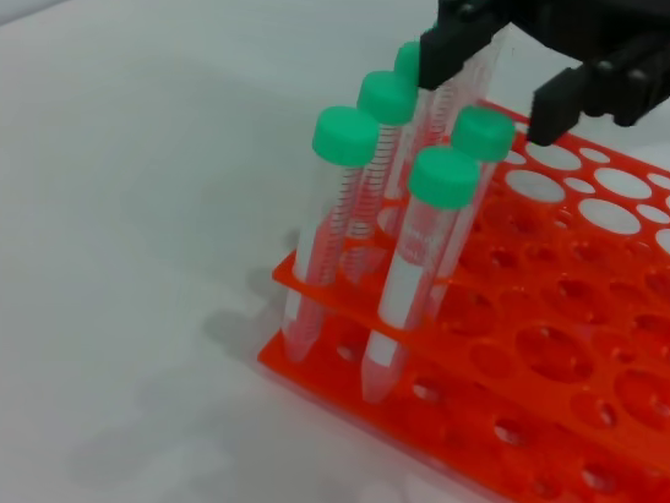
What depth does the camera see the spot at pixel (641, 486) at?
11 inches or so.
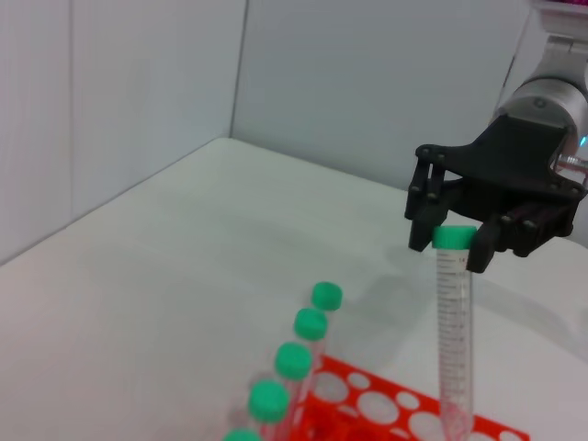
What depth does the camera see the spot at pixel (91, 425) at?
15 inches or so.
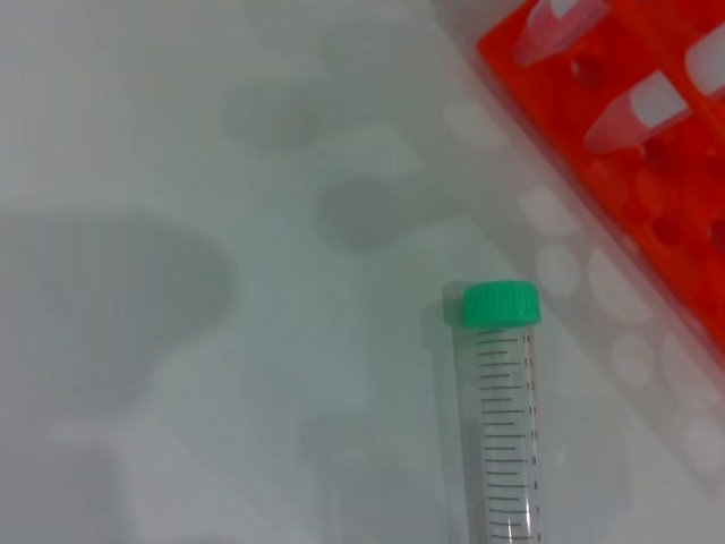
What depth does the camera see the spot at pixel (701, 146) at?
9 inches or so.
